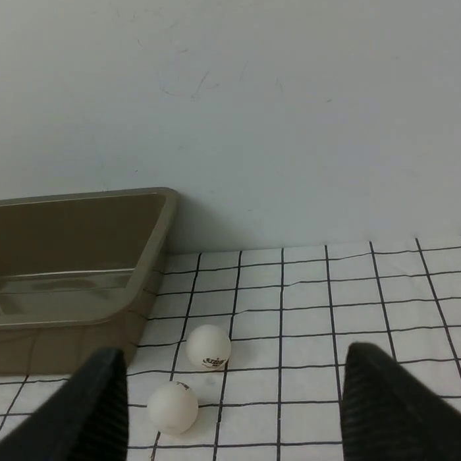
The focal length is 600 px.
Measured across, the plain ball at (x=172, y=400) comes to 0.039 meters.
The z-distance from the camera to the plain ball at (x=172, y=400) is 0.468 meters.
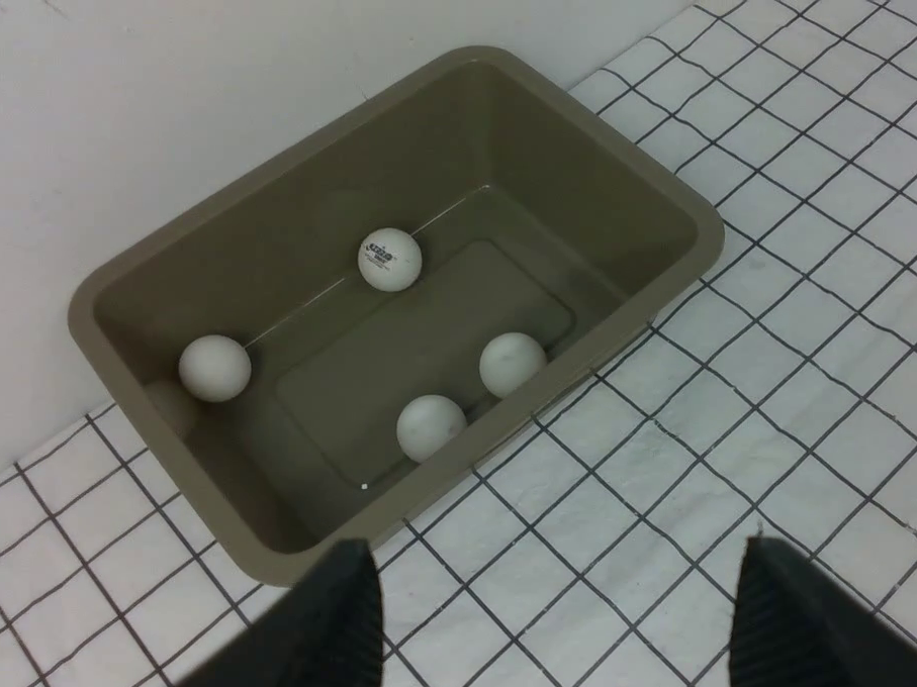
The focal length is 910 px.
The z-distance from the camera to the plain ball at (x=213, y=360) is 0.539 meters.
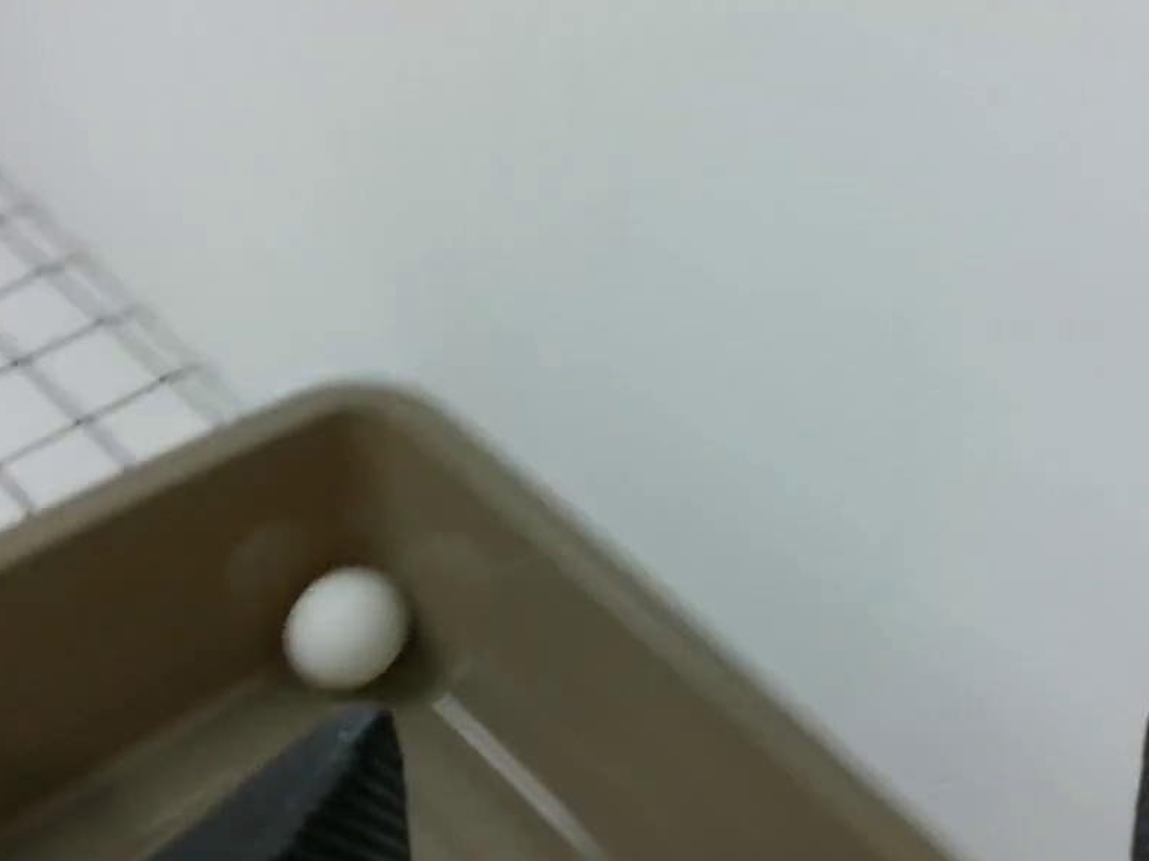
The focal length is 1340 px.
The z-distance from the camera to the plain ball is 0.494 meters.
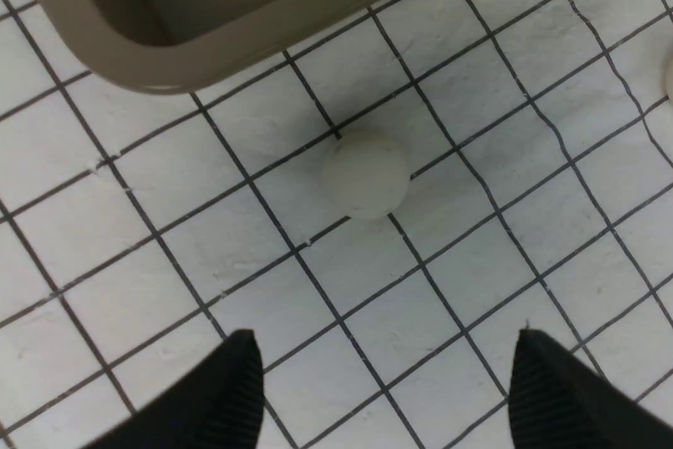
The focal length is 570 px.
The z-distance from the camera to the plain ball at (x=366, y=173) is 0.258 meters.
